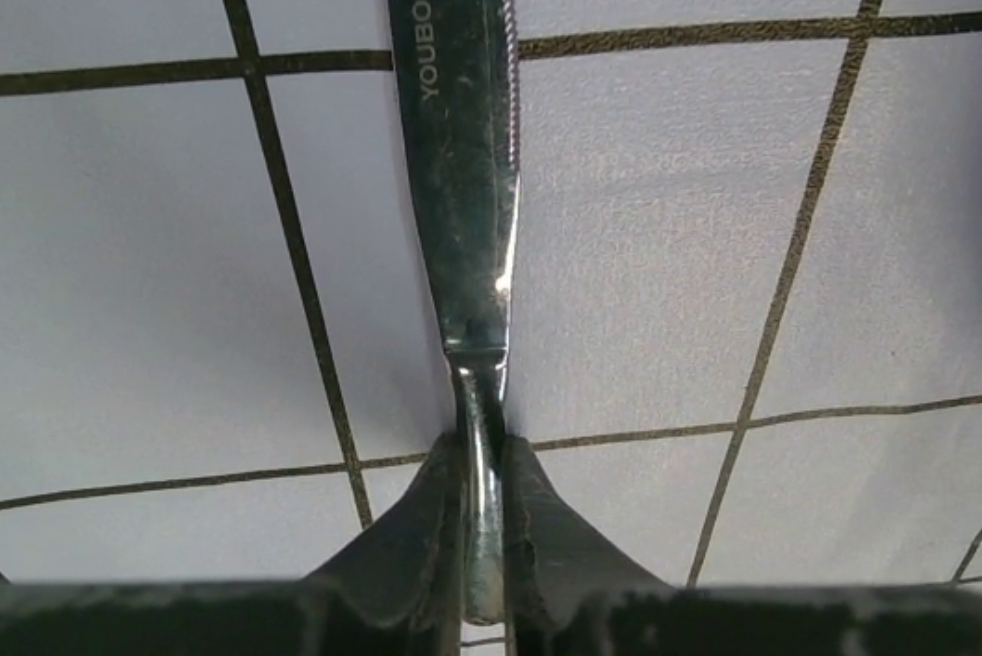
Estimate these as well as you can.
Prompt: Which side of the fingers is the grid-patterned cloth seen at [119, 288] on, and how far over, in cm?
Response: Looks like 5.7cm to the left.

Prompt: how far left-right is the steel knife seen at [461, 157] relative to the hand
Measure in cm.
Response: Estimate: 0.2cm to the left.

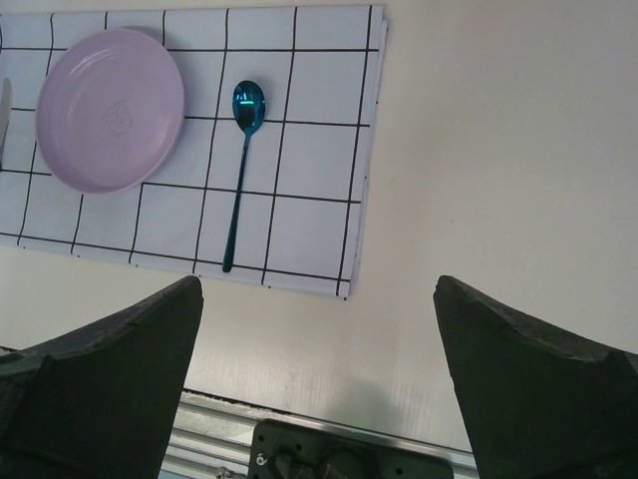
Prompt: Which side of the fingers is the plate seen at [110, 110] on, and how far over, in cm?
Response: Looks like 25.5cm to the left.

